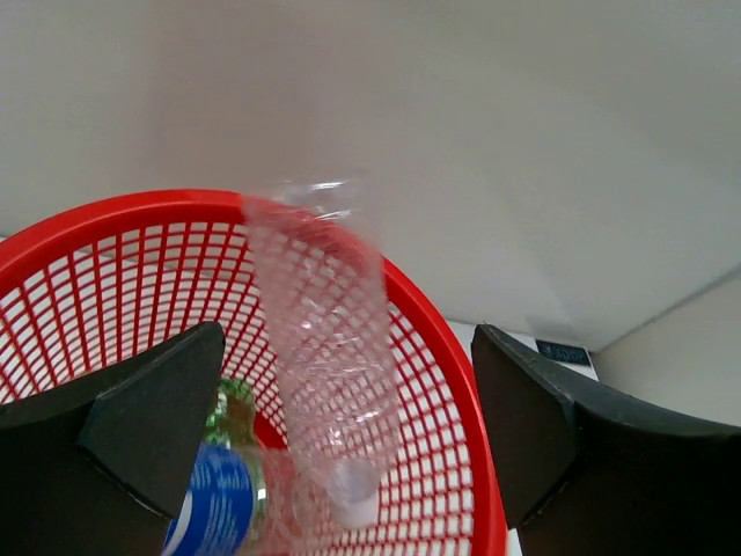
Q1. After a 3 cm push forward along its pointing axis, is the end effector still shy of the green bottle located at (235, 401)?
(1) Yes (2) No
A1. (1) Yes

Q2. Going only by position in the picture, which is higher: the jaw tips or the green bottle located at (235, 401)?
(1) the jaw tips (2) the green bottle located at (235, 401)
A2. (1) the jaw tips

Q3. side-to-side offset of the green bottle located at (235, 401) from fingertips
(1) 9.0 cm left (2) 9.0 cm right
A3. (1) 9.0 cm left

